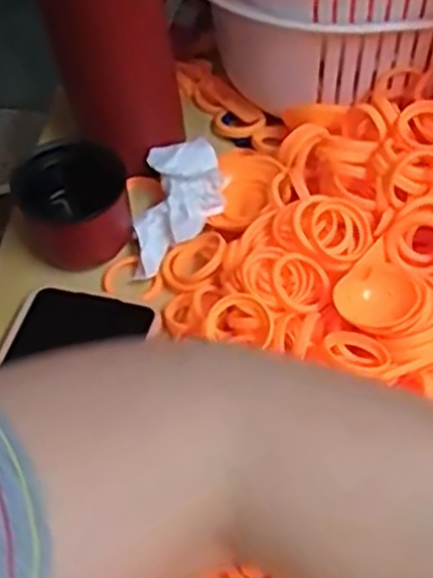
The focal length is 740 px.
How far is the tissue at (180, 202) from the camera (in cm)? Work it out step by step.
Opposite edges: (151, 149), (155, 275)
Actual size ≈ 7.6 cm
Size in the image = sqrt((155 - 151)^2 + (275 - 149)^2) = 126 px
Depth = focal length * actual size / size in the image = 740 * 7.6 / 126 = 44.6 cm
